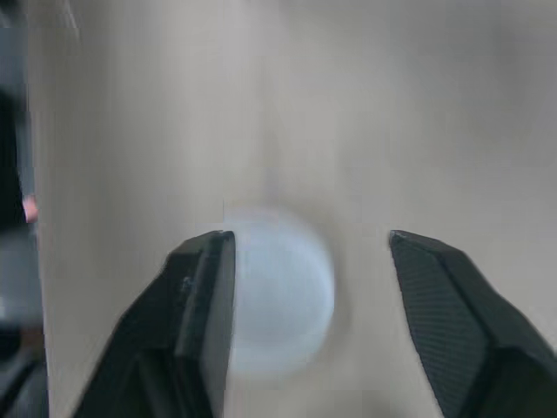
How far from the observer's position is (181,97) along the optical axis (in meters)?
0.173

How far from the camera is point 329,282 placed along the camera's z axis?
0.149m

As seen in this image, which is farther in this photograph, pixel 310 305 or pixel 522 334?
pixel 310 305

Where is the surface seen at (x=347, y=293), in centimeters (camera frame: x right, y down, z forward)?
(2.9, 3.6, 14.6)

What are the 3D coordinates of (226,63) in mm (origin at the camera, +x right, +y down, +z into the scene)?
(-28, -76, 174)

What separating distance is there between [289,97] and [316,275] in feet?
0.288

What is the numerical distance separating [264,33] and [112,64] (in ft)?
0.268

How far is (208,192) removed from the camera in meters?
0.163

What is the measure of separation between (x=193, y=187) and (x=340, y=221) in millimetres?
72

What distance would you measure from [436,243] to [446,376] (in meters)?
0.029

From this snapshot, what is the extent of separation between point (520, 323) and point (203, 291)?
0.058 m

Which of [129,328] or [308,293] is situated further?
[308,293]

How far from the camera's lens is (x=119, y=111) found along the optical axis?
0.570 ft

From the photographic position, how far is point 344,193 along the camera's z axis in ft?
0.521

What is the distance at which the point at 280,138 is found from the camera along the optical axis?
166mm

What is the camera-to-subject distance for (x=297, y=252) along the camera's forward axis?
15.4 centimetres

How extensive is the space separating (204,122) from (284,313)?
0.100 m

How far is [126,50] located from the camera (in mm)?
179

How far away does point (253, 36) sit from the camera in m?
0.176

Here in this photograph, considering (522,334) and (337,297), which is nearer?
(522,334)

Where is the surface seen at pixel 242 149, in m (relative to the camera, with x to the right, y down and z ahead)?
(-0.019, -0.030, 0.166)
